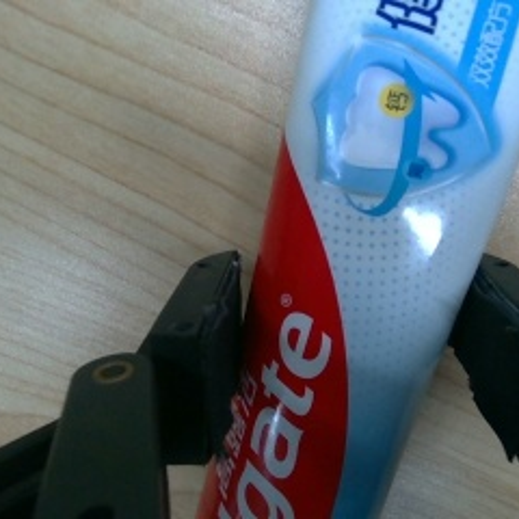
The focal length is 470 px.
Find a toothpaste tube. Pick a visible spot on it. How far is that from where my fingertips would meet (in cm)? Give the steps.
Where the fingertips would meet: at (343, 286), depth ≈ 11.2 cm
Toothpaste tube: at (427, 72), depth ≈ 6.3 cm
Forward = object depth - fingertip depth = 6.3 - 11.2 = -4.9 cm
Right of the fingertips ≈ 0.7 cm
Down from the fingertips ≈ -3.2 cm
Straight-line distance = √(forward² + right² + down²) = √((-4.9)² + 0.7² + (-3.2)²) = 5.9 cm
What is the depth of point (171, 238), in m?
0.113
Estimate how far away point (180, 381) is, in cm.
6.8
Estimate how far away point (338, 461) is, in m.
0.074
